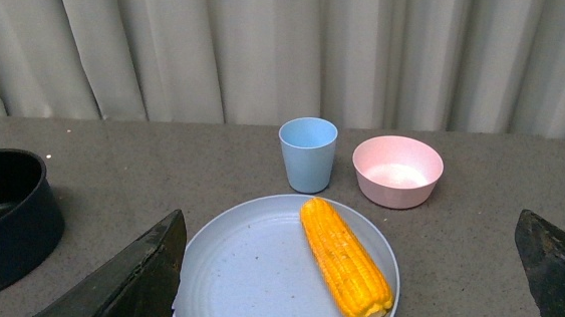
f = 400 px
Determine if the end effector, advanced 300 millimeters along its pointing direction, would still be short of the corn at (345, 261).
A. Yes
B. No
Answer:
B. No
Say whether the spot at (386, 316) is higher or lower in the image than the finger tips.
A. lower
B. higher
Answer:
A. lower
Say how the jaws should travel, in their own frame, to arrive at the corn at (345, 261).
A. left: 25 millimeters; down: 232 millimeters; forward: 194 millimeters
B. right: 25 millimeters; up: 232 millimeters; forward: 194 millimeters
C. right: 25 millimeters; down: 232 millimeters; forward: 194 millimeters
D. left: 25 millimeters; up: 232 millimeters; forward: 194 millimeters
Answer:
C. right: 25 millimeters; down: 232 millimeters; forward: 194 millimeters
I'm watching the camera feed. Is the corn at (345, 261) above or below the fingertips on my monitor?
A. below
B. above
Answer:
A. below
